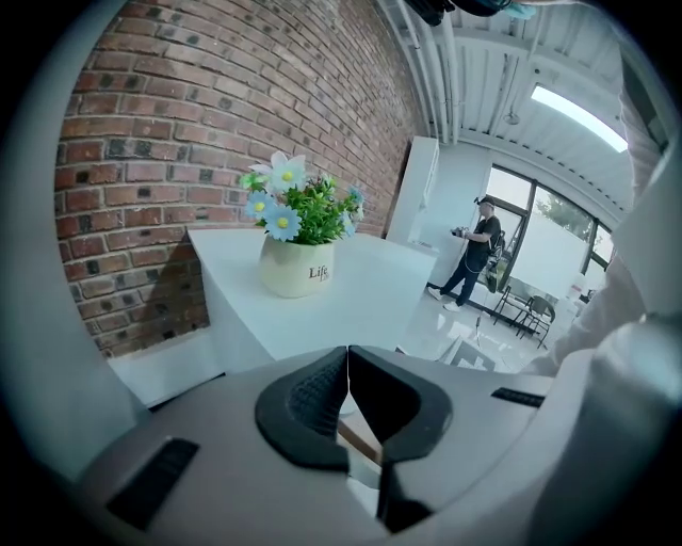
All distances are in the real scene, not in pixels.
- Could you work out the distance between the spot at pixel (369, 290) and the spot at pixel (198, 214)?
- approx. 0.544 metres
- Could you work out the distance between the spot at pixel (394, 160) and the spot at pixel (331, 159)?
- approx. 0.932 metres
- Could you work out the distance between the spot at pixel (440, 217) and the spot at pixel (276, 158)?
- approx. 2.935 metres
